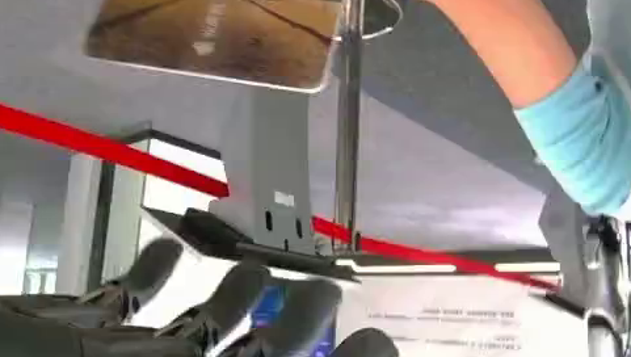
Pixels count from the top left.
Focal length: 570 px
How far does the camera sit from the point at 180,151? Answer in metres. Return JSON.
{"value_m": 3.79}
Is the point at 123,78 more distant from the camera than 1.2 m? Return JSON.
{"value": true}
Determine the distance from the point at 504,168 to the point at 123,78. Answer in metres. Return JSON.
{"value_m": 2.62}
